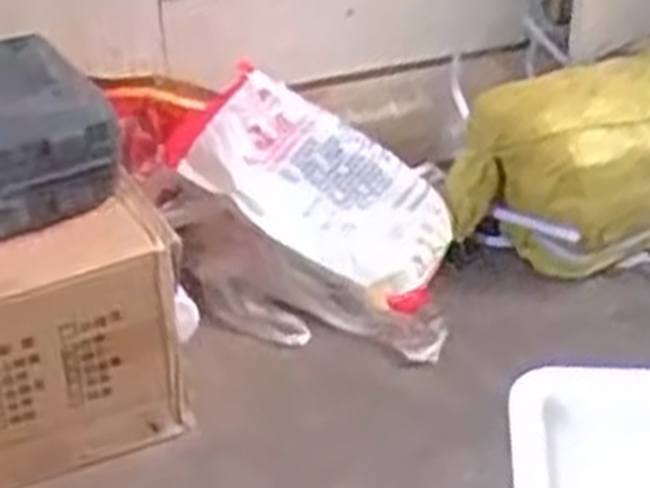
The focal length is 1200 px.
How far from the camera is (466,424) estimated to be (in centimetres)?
108.9

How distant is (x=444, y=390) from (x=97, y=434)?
336 millimetres

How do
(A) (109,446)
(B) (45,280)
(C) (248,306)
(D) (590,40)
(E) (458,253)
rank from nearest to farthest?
(B) (45,280) → (A) (109,446) → (C) (248,306) → (E) (458,253) → (D) (590,40)

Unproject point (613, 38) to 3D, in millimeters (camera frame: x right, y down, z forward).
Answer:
(390, -278, 1643)

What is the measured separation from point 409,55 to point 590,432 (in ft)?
2.85

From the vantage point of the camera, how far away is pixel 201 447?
1.14 metres

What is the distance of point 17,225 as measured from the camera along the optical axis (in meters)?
1.02

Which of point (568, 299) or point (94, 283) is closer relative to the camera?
point (94, 283)

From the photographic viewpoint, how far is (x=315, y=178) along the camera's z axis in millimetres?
1311

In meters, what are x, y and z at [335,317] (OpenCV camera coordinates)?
(0.011, 0.080, 1.304)

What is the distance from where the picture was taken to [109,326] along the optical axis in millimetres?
1028

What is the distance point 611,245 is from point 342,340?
34.7 cm

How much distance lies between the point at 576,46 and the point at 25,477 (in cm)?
90.9

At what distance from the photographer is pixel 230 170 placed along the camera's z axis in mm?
1319

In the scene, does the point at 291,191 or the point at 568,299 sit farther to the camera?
the point at 568,299

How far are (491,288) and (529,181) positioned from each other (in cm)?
17.3

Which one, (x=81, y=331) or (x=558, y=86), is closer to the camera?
(x=81, y=331)

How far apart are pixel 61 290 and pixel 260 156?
1.201 feet

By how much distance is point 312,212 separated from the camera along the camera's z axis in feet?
4.36

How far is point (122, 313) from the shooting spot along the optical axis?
102.6cm

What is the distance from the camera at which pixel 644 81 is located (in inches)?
53.10

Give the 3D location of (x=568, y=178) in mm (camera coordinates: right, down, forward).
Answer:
(266, -72, 1324)

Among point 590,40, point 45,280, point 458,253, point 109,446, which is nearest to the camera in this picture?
point 45,280
